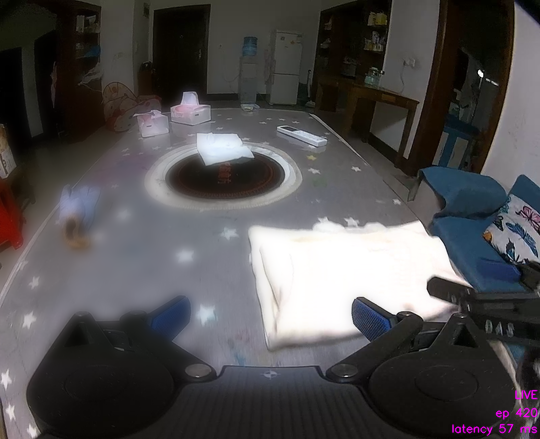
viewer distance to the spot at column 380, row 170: 89.4 inches
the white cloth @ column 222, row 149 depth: 22.0 inches
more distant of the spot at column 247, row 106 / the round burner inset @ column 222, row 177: The spot at column 247, row 106
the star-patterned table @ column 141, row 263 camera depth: 11.0 inches
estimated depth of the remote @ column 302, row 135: 25.8 inches
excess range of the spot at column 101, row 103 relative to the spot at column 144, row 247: 99.5 inches
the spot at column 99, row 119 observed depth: 114.9 inches
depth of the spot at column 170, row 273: 10.8 inches
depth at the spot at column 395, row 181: 83.9 inches
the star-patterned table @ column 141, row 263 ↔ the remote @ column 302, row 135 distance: 21.6 inches
